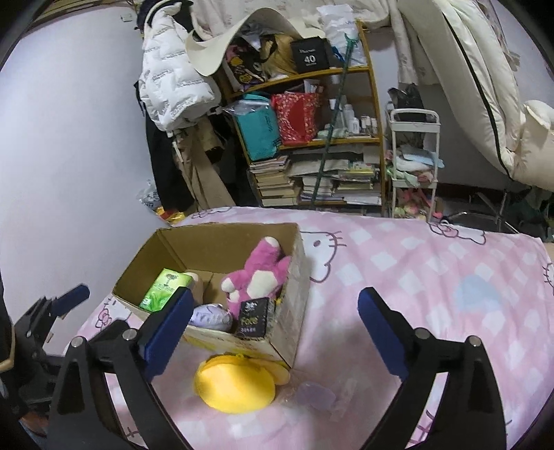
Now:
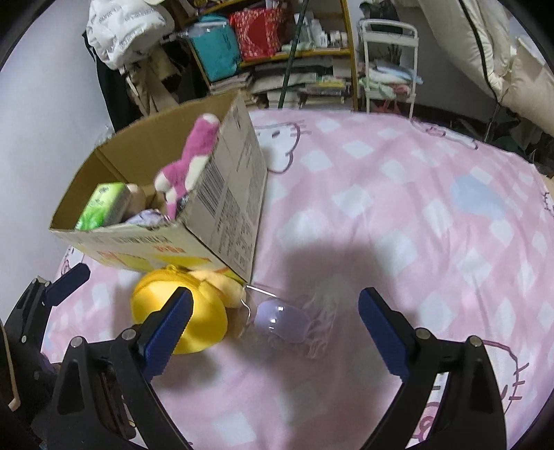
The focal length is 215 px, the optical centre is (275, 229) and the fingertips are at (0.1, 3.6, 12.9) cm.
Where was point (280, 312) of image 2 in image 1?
[313, 390]
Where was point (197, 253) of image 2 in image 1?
[266, 352]
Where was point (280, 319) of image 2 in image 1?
[313, 394]
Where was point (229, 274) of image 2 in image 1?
[281, 363]
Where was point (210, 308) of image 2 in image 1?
[263, 384]
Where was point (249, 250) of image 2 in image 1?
[295, 346]
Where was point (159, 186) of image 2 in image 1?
[225, 287]
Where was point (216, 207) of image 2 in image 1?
[284, 325]
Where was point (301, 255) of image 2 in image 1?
[332, 352]
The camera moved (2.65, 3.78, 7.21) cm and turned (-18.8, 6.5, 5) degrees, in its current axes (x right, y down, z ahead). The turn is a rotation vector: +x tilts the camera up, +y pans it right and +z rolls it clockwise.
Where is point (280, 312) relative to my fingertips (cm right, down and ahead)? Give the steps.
Same point in image 1: (313, 390)
Lens distortion: too large to triangulate
Estimated depth ≈ 15.5 cm
Right of the camera ≈ 0.4 cm
Down from the camera ≈ 6.3 cm
Offset = (right, down, depth) - fingertips = (0.4, 6.3, 15.5) - (0.1, 3.6, 12.9) = (0.3, 2.7, 2.6) cm
Would the fingertips close on that exact spot? no
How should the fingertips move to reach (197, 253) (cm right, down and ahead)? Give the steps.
Same point in image 1: (266, 352)
Lens distortion: too large to triangulate
Estimated depth ≈ 12.7 cm
Right of the camera ≈ -4.9 cm
Down from the camera ≈ 1.5 cm
Offset = (right, down, depth) - fingertips = (-4.9, 1.5, 12.7) - (0.1, 3.6, 12.9) = (-5.0, -2.1, -0.2) cm
Would the fingertips close on that exact spot? no
